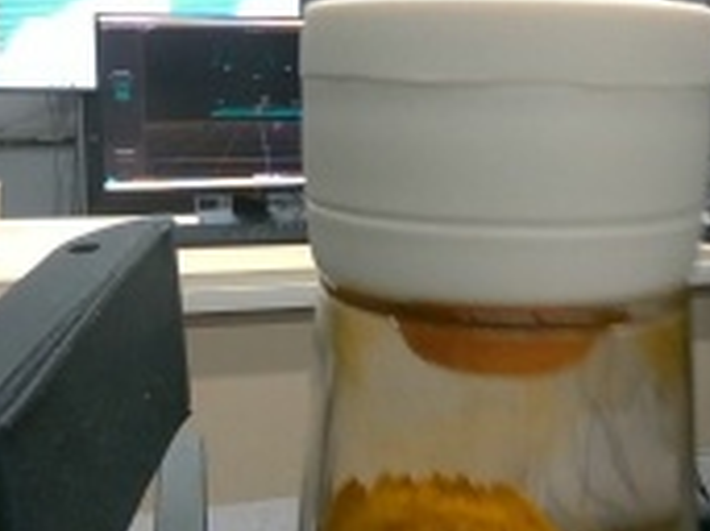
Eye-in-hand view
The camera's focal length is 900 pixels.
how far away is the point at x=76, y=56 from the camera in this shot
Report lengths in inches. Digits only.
148.9
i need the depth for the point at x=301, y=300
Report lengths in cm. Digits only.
139.8
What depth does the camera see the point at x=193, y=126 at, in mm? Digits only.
1667
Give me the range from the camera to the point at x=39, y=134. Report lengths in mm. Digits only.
4384
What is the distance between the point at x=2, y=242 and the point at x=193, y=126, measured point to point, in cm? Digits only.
37.5
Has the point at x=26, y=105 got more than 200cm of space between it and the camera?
yes
